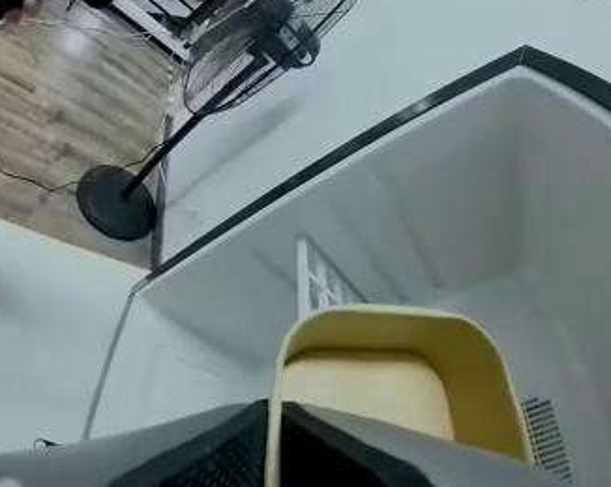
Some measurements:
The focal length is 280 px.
**Question:** Tell me which of the yellow container at pixel 398,401 and pixel 433,83 sits nearer to the lens.
1) the yellow container at pixel 398,401
2) pixel 433,83
**Answer:** 1

**Question:** Depth difference? pixel 132,401 vs. pixel 531,156.
1) 0.063 metres
2) 0.132 metres
3) 0.278 metres
**Answer:** 1

**Question:** How far into the scene is pixel 465,240, counting from the camera?
1) 0.384 metres
2) 0.621 metres
3) 0.238 metres
4) 0.147 metres
**Answer:** 3

**Question:** How much distance separates the camera from pixel 475,296?
1) 0.646 metres
2) 0.272 metres
3) 0.419 metres
4) 0.176 metres
**Answer:** 2

**Question:** What's the depth to pixel 167,364?
1) 0.155 metres
2) 0.284 metres
**Answer:** 2

**Question:** Quick one: depth of pixel 60,272?
1) 0.499 metres
2) 0.133 metres
3) 0.966 metres
4) 0.258 metres
**Answer:** 4

